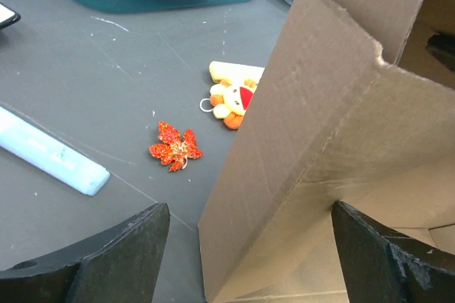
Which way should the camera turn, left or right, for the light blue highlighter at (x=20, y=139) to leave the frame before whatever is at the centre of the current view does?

Right.

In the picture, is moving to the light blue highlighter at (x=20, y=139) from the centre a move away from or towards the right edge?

Away from.

